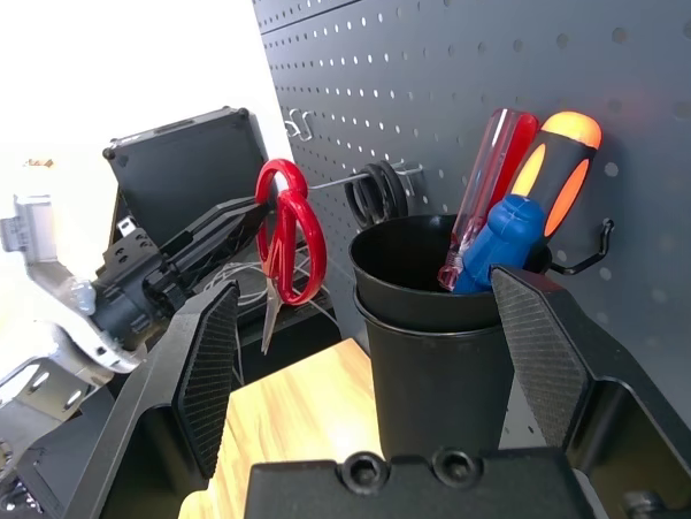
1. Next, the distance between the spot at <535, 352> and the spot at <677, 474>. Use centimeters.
~4.0 cm
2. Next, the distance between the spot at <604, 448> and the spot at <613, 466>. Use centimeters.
~0.3 cm
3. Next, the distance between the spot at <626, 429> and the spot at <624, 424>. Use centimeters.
~0.1 cm
